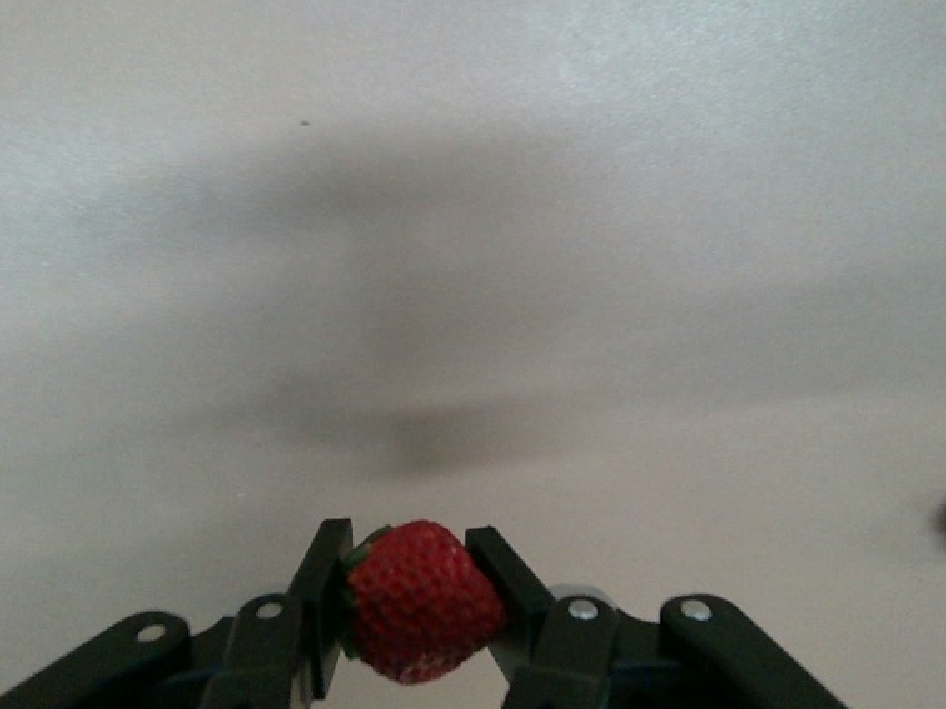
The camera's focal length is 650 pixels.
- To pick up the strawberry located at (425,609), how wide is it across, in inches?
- about 1.2 inches
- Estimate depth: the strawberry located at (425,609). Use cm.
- about 12.6 centimeters
